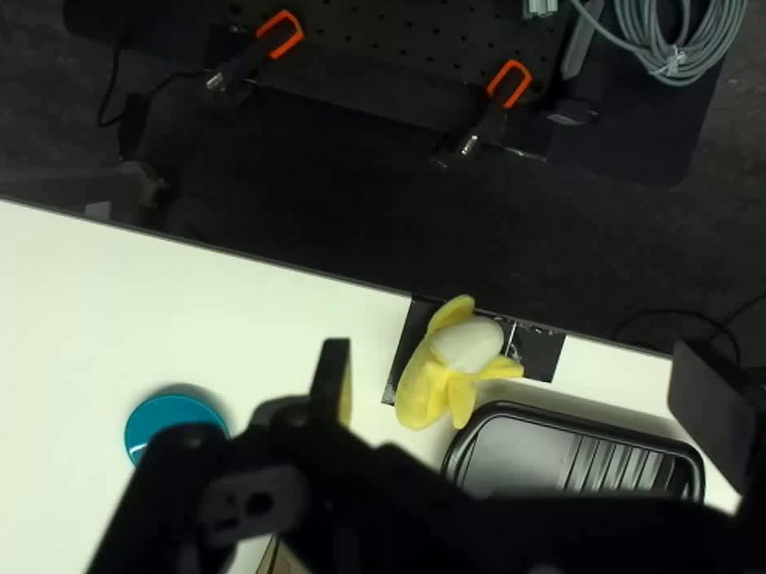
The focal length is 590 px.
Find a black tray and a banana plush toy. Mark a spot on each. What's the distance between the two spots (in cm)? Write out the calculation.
Black tray: at (521, 452), depth ≈ 57.6 cm
Banana plush toy: at (427, 388), depth ≈ 49.5 cm
Offset in the image plane ≈ 12.2 cm
Depth offset = 57.6 - 49.5 = 8.1 cm
Total distance = √(offset in the image plane² + depth offset²) = √(12.2² + 8.1²) = 14.6 cm
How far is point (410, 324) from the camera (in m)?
0.558
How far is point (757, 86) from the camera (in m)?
1.257
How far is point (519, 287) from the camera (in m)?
1.345
